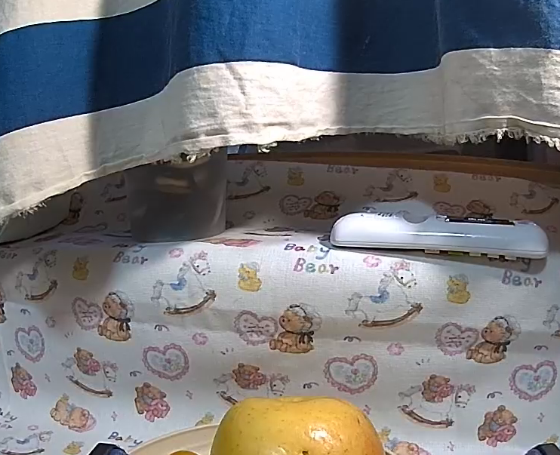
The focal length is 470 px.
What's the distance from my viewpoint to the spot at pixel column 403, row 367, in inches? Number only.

11.4

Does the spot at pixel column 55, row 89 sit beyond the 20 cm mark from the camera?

Yep

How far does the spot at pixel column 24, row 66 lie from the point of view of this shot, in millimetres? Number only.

235

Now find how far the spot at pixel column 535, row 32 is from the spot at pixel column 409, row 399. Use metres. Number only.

0.248

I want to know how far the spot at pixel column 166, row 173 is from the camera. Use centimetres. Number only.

33.1

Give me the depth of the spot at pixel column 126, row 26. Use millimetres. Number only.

274

